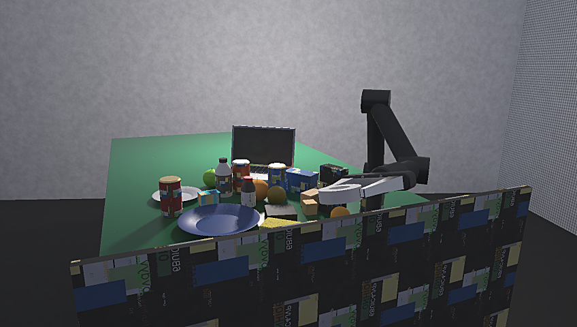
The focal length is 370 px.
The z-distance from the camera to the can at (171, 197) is 1.1 meters.
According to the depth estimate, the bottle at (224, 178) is 1.3 meters from the camera.
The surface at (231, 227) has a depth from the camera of 1.1 meters.
